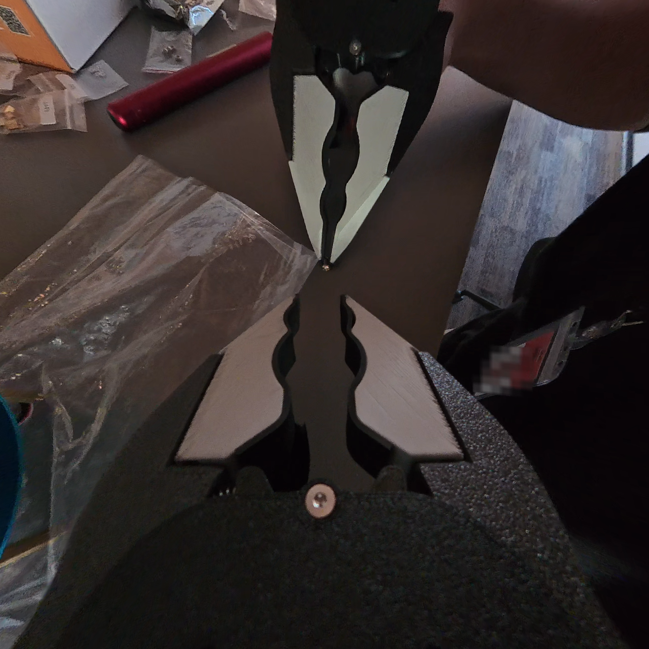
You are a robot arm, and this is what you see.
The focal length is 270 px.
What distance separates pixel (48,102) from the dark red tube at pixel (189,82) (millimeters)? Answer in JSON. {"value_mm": 112}
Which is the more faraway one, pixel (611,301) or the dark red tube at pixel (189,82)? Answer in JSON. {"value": "dark red tube at pixel (189,82)"}
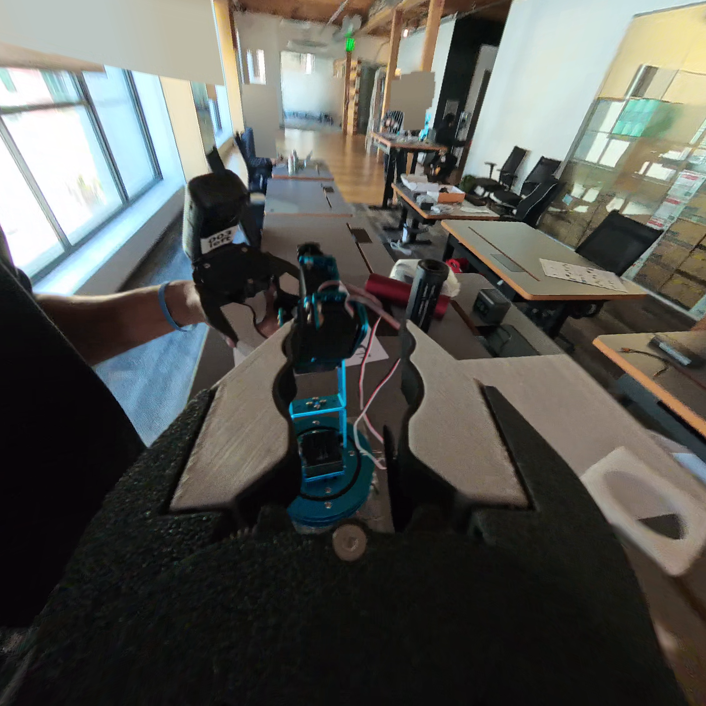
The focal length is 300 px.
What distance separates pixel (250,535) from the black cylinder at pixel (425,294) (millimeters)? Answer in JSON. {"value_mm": 510}
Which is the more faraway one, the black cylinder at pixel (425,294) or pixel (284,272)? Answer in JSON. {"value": "black cylinder at pixel (425,294)"}
